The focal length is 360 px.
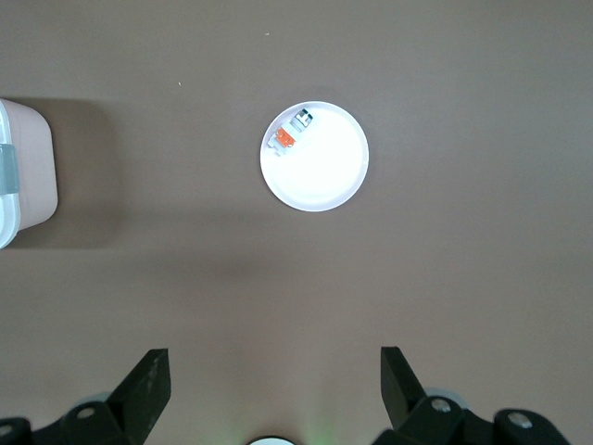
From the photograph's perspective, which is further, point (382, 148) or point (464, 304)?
point (464, 304)

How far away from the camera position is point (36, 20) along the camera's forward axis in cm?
57.5

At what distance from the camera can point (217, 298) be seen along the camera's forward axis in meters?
0.664

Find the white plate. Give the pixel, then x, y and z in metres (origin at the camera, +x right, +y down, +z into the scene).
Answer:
(329, 177), at (0.053, -0.080, 0.622)

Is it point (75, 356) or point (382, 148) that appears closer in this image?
point (382, 148)

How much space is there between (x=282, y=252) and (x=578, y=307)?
0.578 meters

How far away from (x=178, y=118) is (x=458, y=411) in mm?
609

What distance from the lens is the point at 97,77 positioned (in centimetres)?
59.1

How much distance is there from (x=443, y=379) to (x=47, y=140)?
2.743 feet

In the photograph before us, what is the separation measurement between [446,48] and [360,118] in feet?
0.593

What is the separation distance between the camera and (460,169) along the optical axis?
63.0 centimetres

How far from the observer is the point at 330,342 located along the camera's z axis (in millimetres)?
684

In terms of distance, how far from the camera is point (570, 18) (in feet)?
1.934

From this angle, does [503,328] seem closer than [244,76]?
No

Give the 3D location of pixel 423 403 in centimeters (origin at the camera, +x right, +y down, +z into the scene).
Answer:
(3.7, 5.3, 10.6)

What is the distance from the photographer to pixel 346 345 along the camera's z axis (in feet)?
2.248

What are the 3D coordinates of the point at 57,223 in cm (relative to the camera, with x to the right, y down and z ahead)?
(-42.9, 0.0, 63.3)

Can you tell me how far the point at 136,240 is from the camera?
25.25 inches
